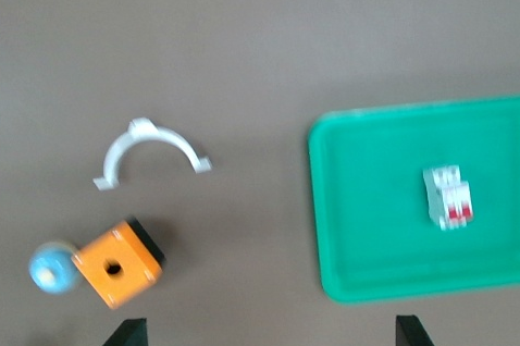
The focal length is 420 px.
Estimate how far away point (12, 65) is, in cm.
53.6
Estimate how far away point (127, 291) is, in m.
0.534
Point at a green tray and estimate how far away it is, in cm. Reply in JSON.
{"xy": [362, 268], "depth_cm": 61.3}
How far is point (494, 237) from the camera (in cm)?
61.3
